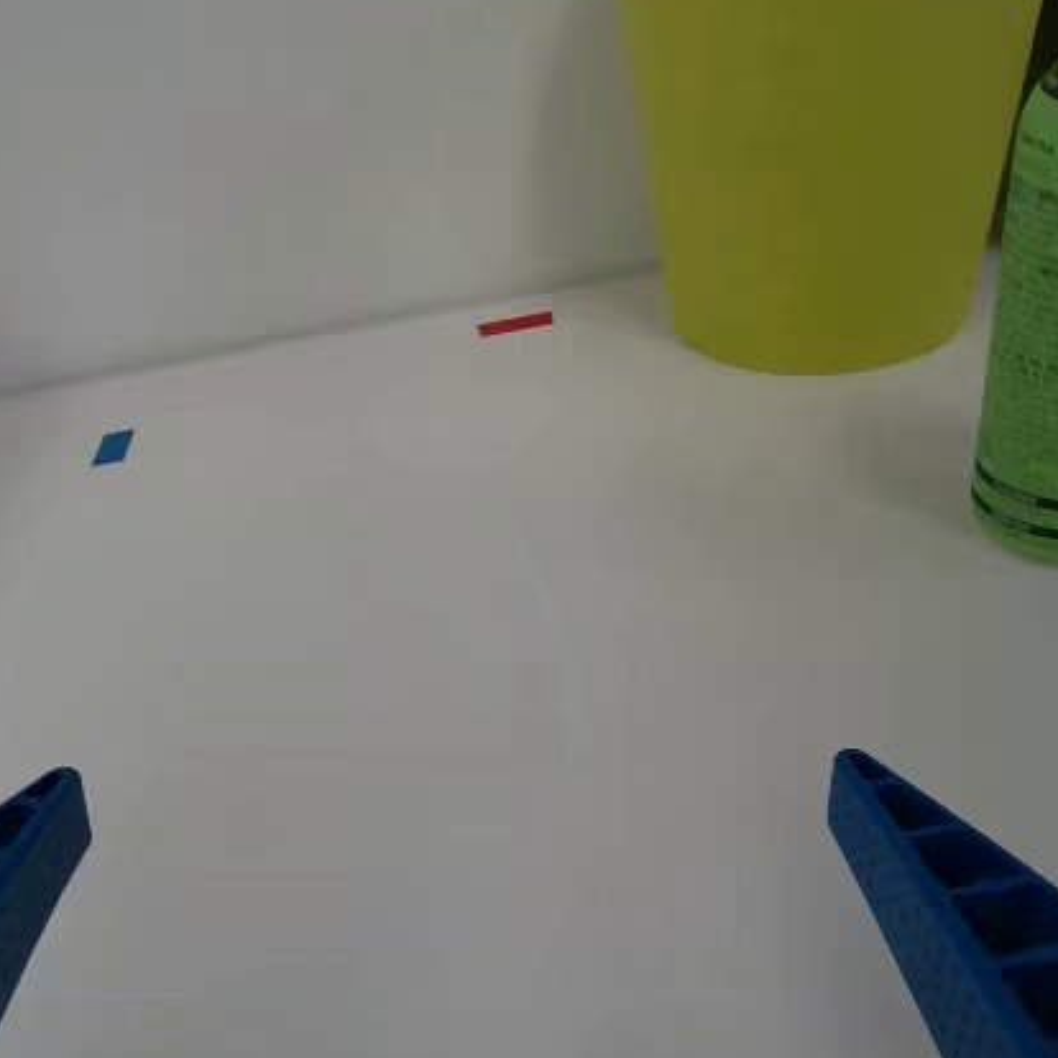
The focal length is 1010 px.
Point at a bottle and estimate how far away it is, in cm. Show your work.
Location: (1038, 320)
Opposite edges: (1027, 98), (1027, 555)
Size in the image = 555 - 98 = 457 px
Real size ≈ 15.7 cm
Distance from the camera = focal length * real size / size in the image = 1010 * 15.7 / 457 = 34.7 cm
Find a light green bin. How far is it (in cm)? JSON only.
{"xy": [831, 90], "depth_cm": 41.3}
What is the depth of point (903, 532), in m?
0.389
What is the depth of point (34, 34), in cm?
53.5
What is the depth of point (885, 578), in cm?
36.7
